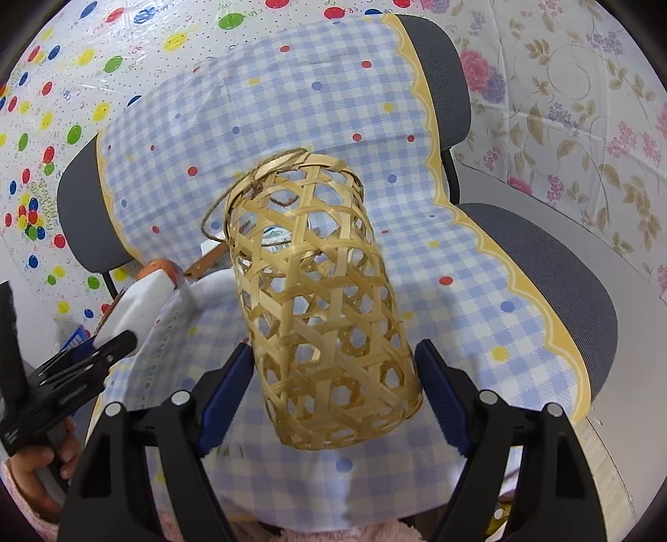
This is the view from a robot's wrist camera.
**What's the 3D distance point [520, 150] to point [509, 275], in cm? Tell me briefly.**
It's about 38.7 centimeters.

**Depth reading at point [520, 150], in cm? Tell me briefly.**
The camera is 38.9 centimeters from point [520, 150].

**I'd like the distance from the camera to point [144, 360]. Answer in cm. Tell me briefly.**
Close to 26.7 centimeters.

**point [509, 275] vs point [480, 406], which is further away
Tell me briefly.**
Point [509, 275].

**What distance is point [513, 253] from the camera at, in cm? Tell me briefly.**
It's roughly 24.4 centimeters from the lens.

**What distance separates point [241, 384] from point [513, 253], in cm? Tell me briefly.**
Straight line: 29.9 centimeters.

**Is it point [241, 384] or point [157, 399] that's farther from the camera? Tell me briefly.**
My answer is point [157, 399].

